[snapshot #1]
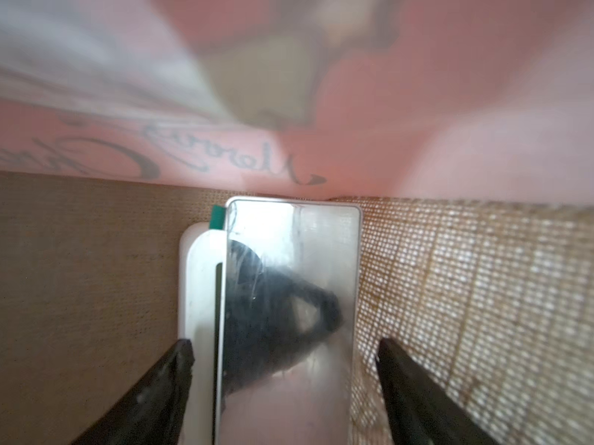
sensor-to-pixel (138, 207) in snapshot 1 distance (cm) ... 12.4
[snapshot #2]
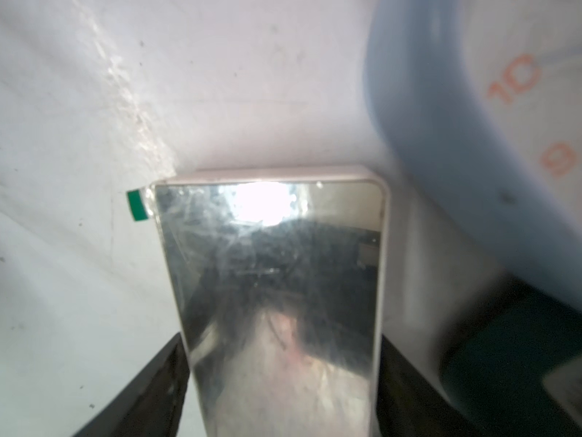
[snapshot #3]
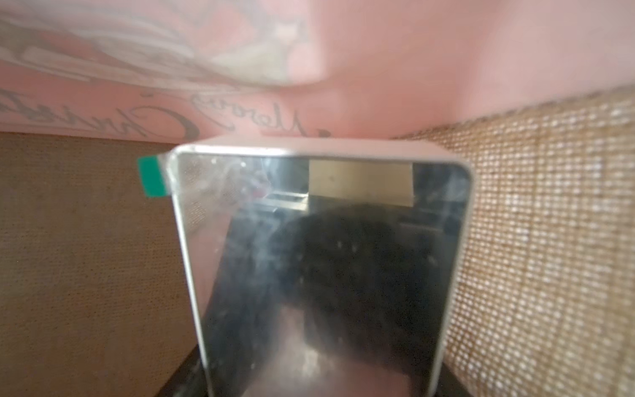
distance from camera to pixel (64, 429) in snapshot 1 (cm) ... 11.8
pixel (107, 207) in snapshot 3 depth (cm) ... 16.6
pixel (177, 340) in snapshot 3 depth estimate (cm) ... 18.2
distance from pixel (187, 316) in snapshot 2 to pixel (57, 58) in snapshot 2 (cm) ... 7.9
